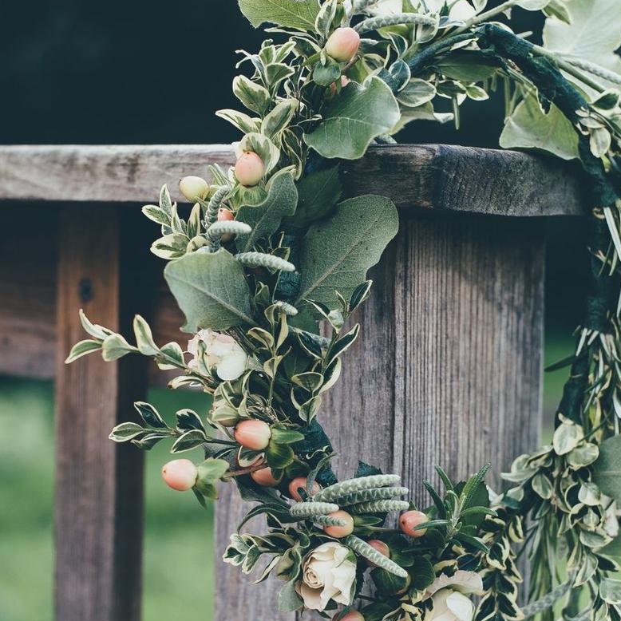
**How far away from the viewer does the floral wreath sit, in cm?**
54.8cm

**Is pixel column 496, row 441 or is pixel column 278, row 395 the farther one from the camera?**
pixel column 496, row 441

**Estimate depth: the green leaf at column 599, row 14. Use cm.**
61.6cm

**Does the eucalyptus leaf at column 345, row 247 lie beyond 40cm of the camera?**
yes

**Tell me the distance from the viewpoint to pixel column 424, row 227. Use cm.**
58.5cm

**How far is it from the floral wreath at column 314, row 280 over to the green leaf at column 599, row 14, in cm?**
17.3cm

